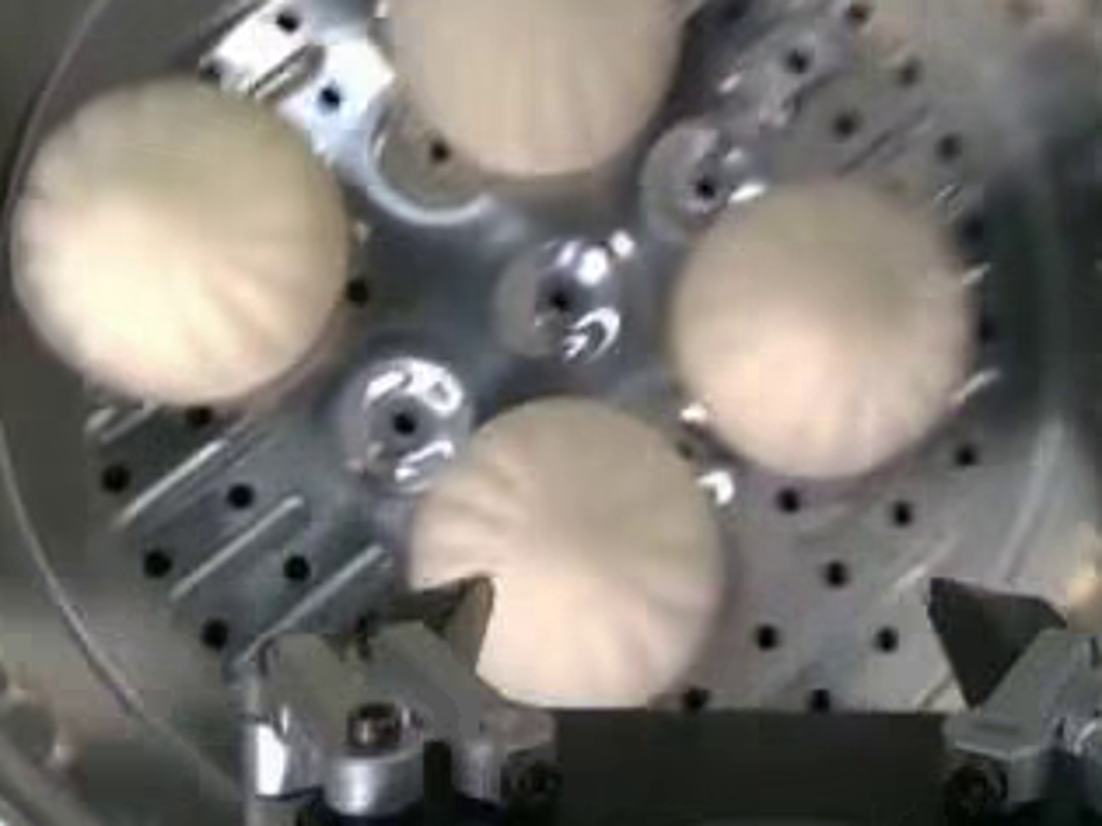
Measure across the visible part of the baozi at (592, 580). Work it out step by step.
True size ≈ 7.2 cm
Opposite edges: (480, 433), (673, 686)
Size in the image = √((673 - 480)² + (686 - 433)²) = 318 px
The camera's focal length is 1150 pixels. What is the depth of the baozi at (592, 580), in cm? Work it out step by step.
Depth = focal length × true size / size in the image = 1150 × 7.2 / 318 = 26.0 cm
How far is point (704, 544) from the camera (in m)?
0.261
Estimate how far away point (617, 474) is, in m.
0.258
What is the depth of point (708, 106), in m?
0.315
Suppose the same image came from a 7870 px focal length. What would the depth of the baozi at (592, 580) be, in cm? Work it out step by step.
Depth = focal length × true size / size in the image = 7870 × 7.2 / 318 = 178.2 cm
